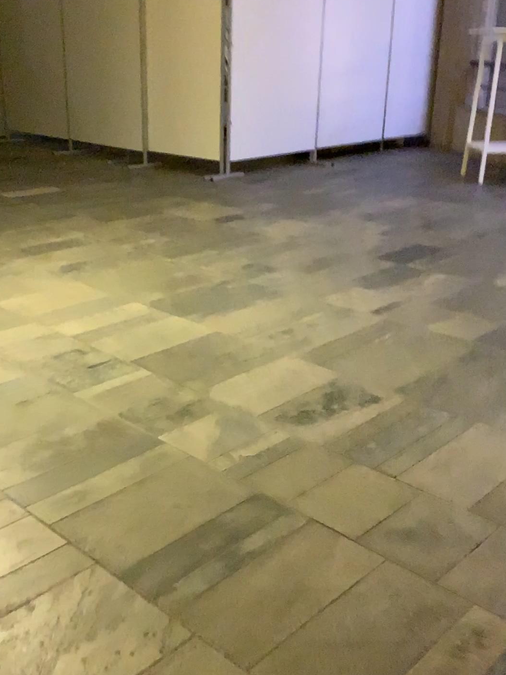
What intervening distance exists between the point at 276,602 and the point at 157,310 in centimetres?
188

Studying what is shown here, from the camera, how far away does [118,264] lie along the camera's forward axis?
3.92 meters

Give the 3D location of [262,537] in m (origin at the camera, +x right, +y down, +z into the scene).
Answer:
(0.02, 0.46, 1.75)

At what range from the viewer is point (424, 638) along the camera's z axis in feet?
4.77

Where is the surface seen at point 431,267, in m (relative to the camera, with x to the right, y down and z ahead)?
(0.93, -0.36, 4.01)

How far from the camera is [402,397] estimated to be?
250cm

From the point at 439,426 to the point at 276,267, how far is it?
180 cm

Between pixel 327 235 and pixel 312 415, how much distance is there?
2.45 metres

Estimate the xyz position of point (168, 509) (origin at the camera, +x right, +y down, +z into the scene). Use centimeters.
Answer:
(-20, 42, 185)

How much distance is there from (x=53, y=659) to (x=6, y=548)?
14.7 inches

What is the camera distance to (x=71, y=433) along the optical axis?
2179 millimetres

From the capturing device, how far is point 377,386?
102 inches

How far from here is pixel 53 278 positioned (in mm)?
3645

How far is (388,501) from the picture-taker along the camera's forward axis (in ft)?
6.26

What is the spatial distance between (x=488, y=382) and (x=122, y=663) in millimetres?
1673

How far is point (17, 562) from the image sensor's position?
1623 mm

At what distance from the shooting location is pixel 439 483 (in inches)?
78.6

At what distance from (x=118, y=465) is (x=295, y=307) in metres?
1.51
